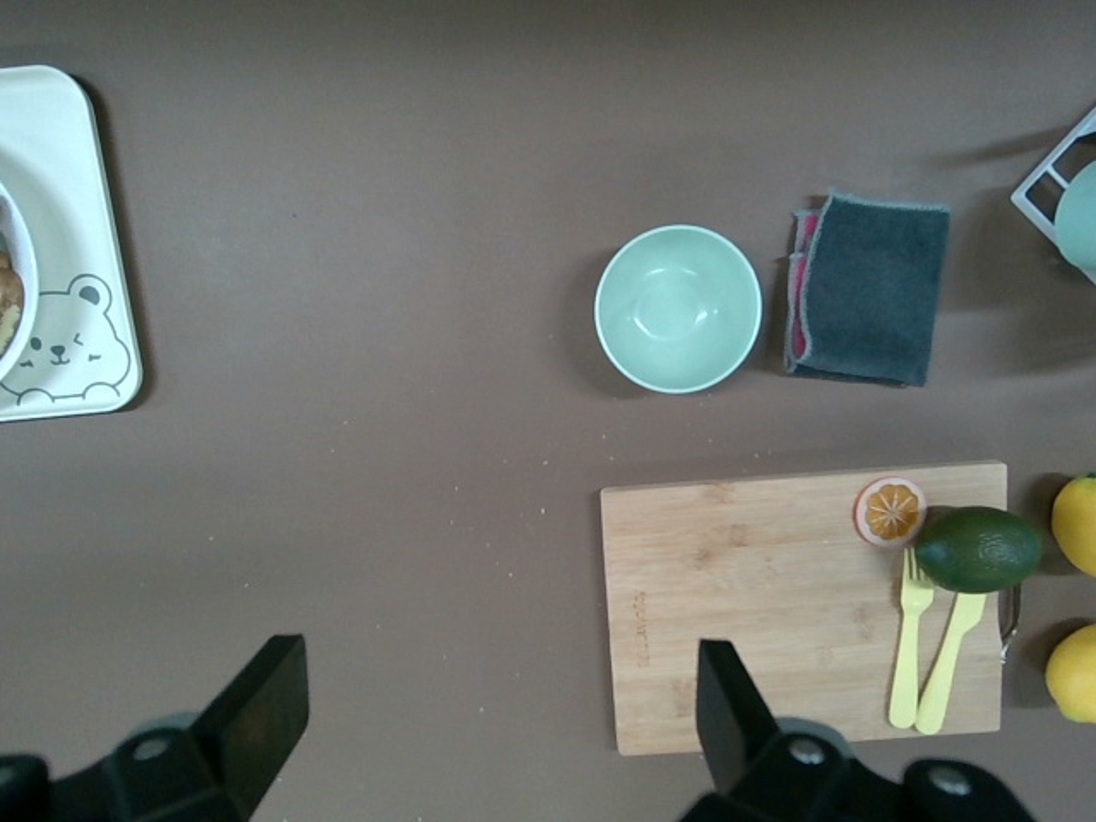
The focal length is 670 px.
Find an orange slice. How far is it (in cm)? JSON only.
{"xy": [887, 514], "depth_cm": 53.3}
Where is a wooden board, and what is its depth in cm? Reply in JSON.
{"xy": [756, 564], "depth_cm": 54.5}
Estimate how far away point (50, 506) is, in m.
0.56
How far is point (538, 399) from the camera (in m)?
0.54
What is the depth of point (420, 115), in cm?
51.3
